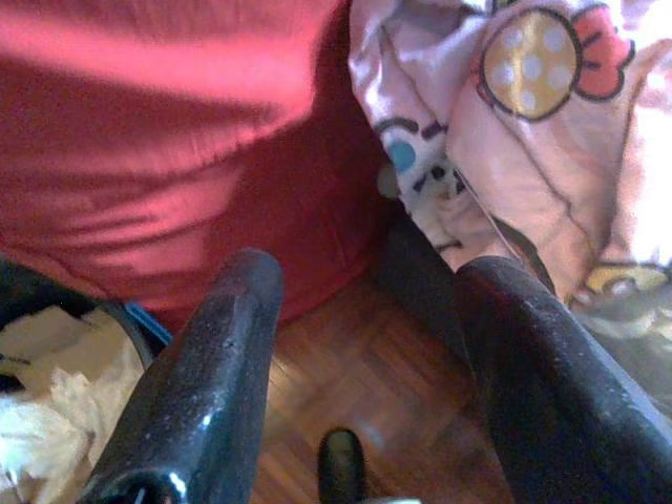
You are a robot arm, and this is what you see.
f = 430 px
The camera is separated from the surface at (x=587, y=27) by 25.0 centimeters.
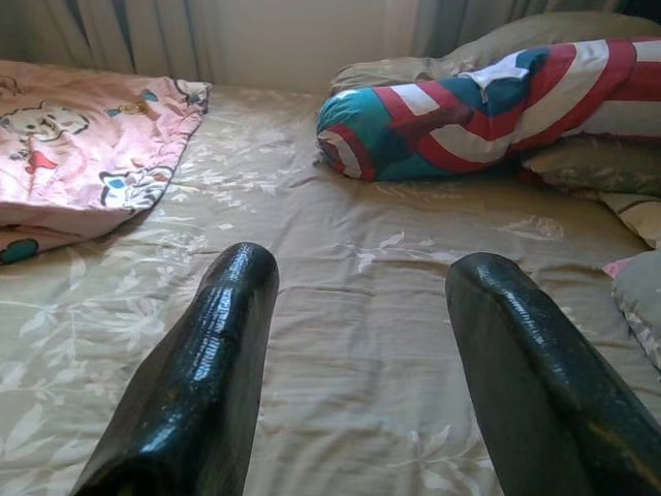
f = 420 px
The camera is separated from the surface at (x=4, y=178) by 73.2 centimeters.
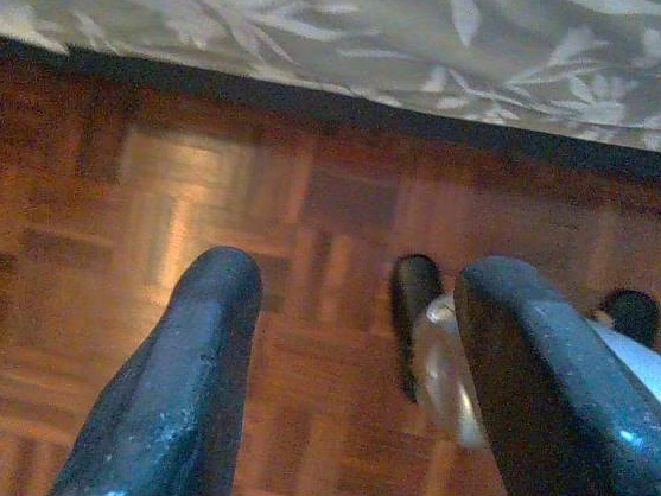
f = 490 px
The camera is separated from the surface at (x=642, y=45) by 33.4 centimeters.
